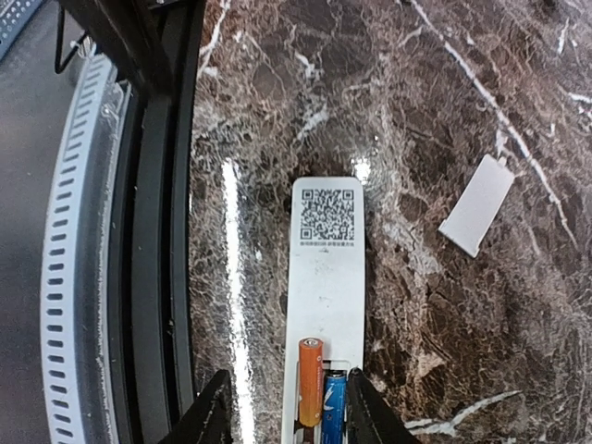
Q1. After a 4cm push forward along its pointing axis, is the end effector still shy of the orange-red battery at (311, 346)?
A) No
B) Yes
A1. A

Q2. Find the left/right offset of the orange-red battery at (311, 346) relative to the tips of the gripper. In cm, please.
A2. right 0.9cm

